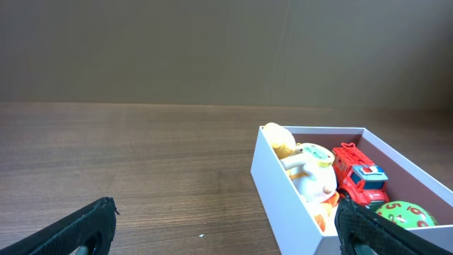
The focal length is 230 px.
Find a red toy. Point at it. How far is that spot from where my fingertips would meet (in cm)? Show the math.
Where the fingertips would meet: pixel (225, 209), depth: about 9.5 cm
Red toy: pixel (362, 178), depth: about 30.7 cm
Forward = object depth - fingertip depth = 30.7 - 9.5 = 21.2 cm
Right of the fingertips: about 18.3 cm
Down from the fingertips: about 3.4 cm
Total distance = sqrt(forward^2 + right^2 + down^2) = sqrt(21.2^2 + 18.3^2 + 3.4^2) = 28.2 cm
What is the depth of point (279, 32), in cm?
56.5
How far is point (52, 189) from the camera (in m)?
0.315
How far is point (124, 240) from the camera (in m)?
0.261
